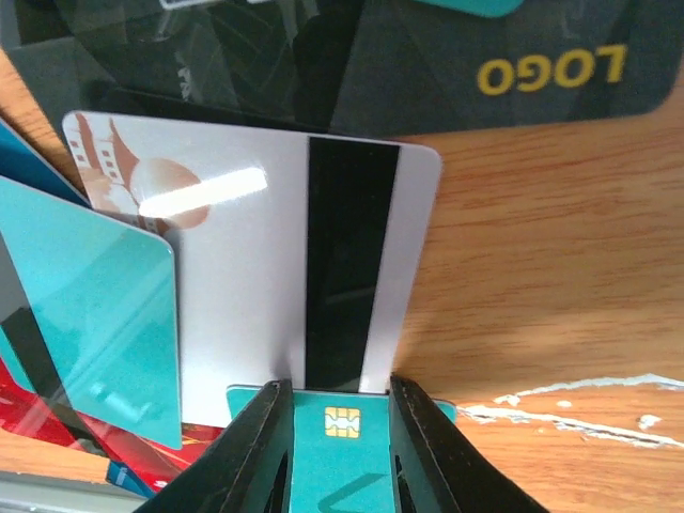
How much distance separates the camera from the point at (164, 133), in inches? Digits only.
2.5
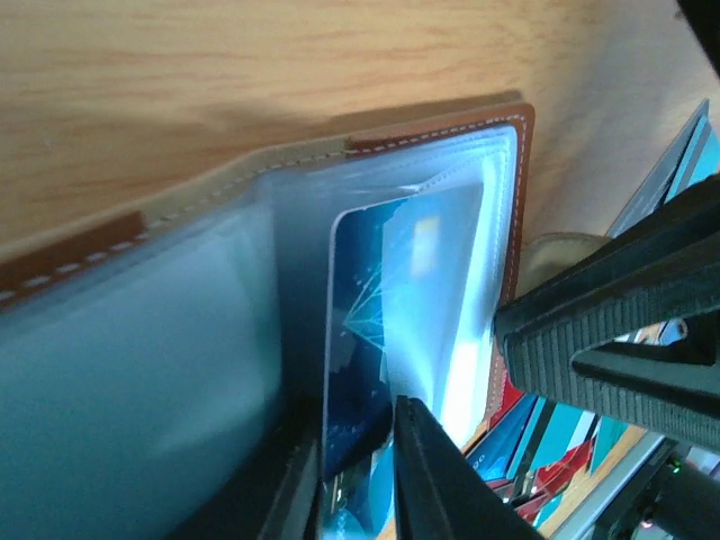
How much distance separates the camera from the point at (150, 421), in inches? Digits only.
2.8
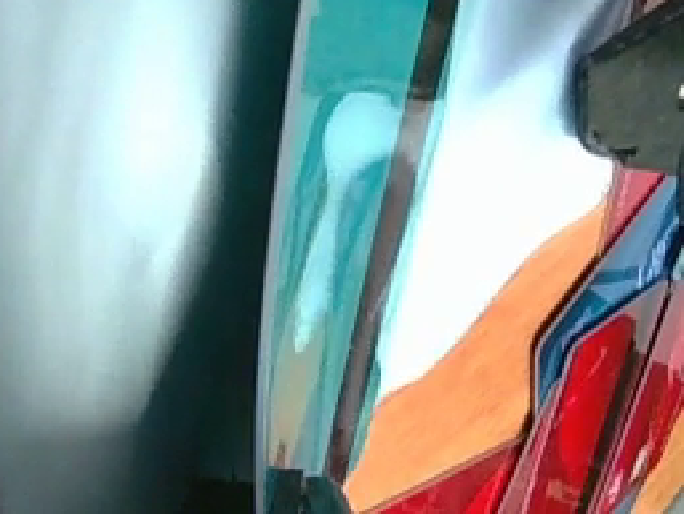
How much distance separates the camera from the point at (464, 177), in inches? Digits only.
5.4
